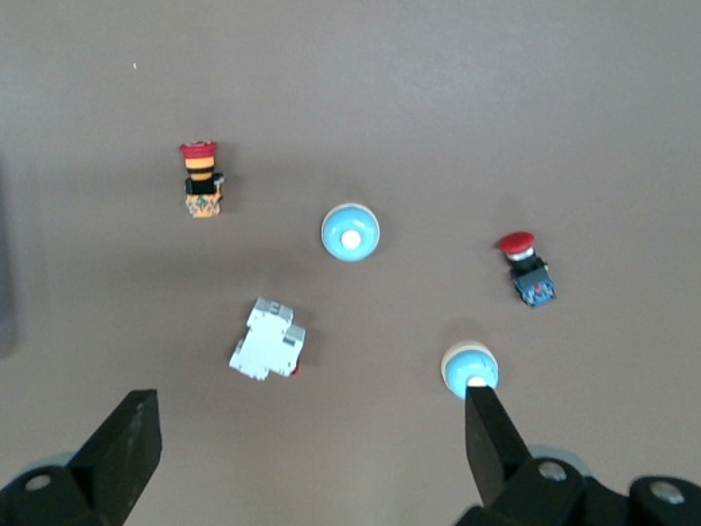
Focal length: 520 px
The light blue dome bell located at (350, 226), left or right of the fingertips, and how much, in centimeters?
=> Right 1.9 cm.
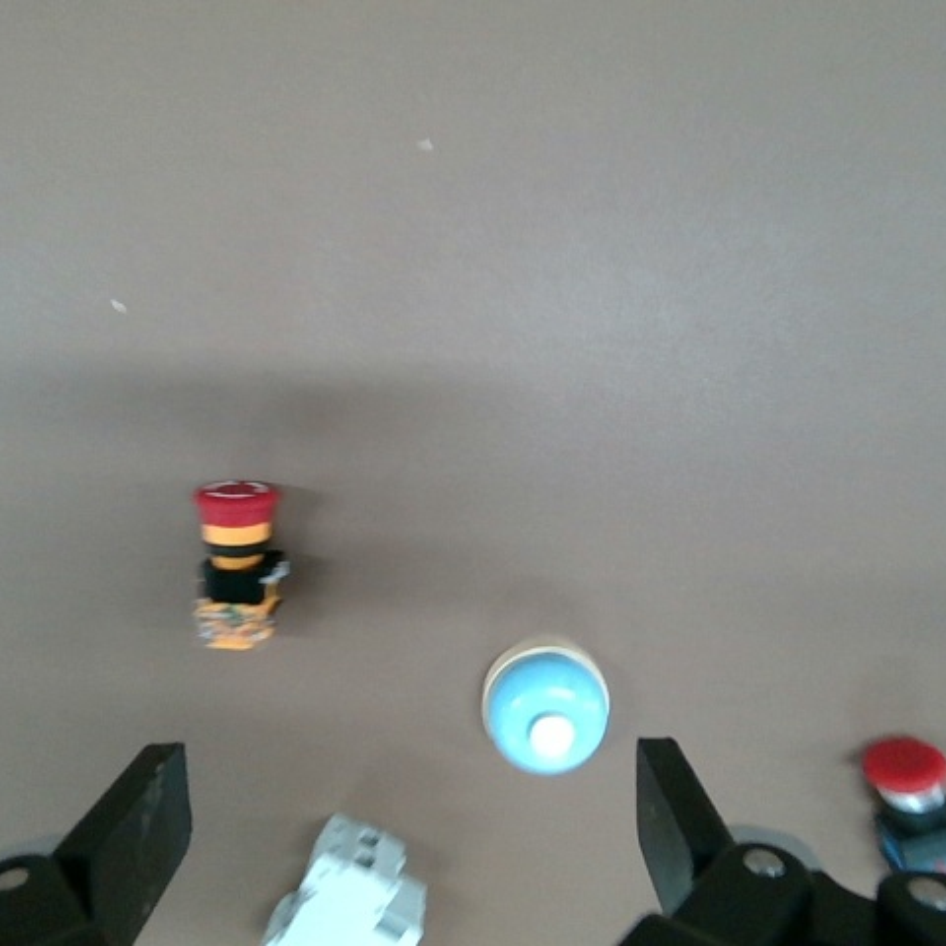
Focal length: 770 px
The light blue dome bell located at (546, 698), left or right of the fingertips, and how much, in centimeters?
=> Right 5.4 cm.
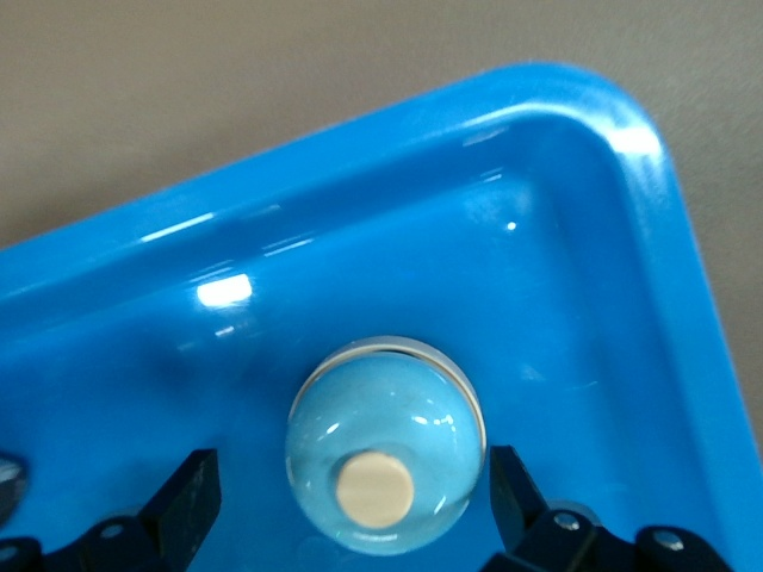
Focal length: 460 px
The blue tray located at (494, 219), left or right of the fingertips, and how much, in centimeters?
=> Right 4.7 cm.
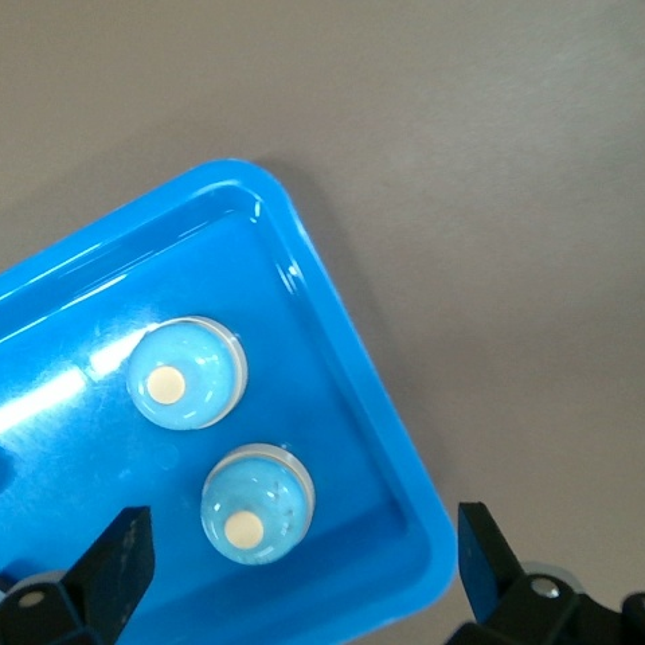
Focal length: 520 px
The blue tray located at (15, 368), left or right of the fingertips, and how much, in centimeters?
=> Left 18.4 cm.
